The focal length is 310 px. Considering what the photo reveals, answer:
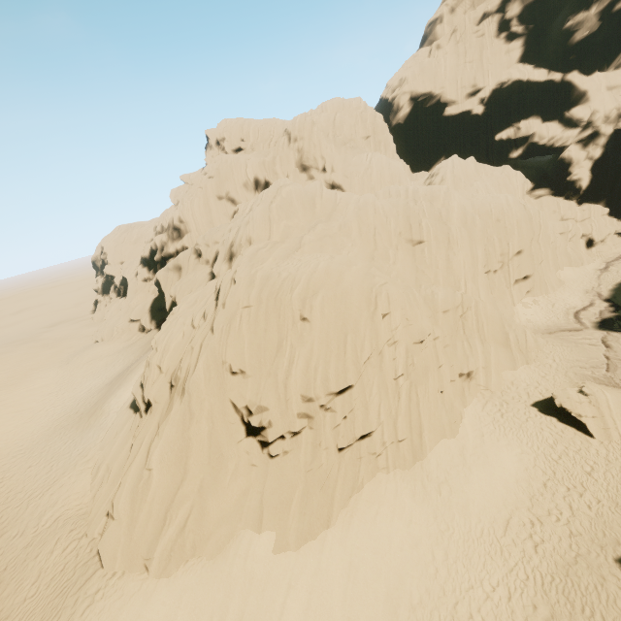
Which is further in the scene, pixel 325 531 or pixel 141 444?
pixel 141 444

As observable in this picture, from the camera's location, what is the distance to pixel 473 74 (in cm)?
4509

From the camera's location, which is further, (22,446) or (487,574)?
(22,446)

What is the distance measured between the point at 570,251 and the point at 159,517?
46726 mm

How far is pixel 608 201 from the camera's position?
1532 inches

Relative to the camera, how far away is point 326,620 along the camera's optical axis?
36.1ft

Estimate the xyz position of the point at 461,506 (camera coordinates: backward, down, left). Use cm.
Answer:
(-1420, 898, -690)

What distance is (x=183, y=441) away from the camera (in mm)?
13680

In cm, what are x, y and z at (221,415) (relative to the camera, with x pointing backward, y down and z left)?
(-1437, 487, 411)

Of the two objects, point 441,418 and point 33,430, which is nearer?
point 441,418

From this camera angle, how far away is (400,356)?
56.0ft

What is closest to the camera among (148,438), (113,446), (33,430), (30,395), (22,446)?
(148,438)

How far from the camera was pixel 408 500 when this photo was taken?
47.6ft

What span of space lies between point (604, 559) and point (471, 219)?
24559mm

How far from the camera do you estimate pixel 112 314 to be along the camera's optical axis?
48156 millimetres

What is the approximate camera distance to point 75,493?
54.0 feet

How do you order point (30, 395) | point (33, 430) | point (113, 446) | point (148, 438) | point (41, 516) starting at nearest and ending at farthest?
1. point (148, 438)
2. point (41, 516)
3. point (113, 446)
4. point (33, 430)
5. point (30, 395)

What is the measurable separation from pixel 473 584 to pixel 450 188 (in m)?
36.8

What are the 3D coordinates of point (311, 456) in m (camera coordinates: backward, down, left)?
(-13.75, 6.47, -0.06)

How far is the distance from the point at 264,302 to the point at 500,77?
171ft

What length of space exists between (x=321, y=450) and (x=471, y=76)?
55.9m

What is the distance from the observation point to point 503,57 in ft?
146

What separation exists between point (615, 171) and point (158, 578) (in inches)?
2208
